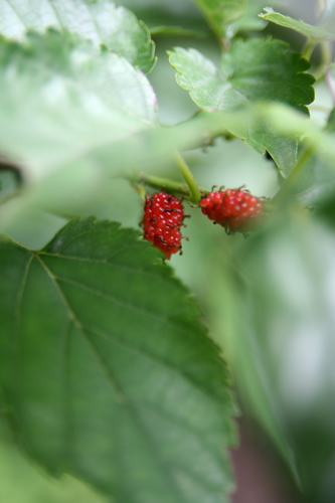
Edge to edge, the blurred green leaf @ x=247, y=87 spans 32 mm.
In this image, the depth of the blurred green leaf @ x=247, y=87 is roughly 131 mm.
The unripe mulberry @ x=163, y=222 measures 10 mm across.
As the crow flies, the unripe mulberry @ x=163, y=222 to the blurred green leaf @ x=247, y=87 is 37 mm.
